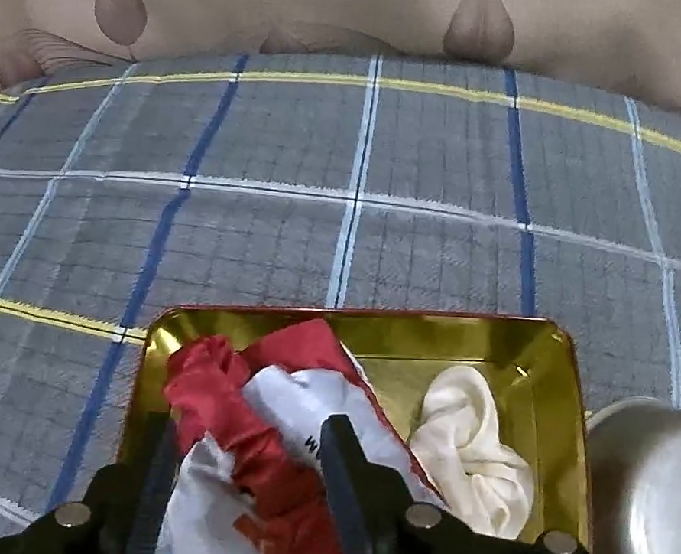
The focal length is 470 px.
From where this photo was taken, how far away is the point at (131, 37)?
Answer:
Roughly 34 centimeters
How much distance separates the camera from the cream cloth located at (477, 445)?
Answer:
Roughly 17 centimeters
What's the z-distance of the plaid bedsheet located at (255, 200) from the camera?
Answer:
Roughly 27 centimeters
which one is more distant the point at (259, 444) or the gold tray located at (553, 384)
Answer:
The gold tray located at (553, 384)
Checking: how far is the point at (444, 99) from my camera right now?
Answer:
Roughly 32 centimeters
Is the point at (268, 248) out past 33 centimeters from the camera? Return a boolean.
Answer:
False
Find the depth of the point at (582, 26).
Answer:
Roughly 28 centimeters
